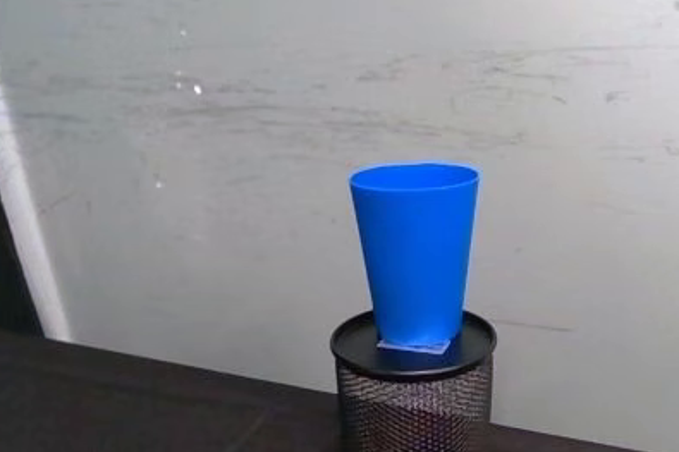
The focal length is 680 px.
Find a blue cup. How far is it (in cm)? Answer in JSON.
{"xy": [416, 208], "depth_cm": 30.2}
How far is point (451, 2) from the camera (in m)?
0.605
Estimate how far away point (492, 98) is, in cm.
62.4
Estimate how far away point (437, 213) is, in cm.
30.4
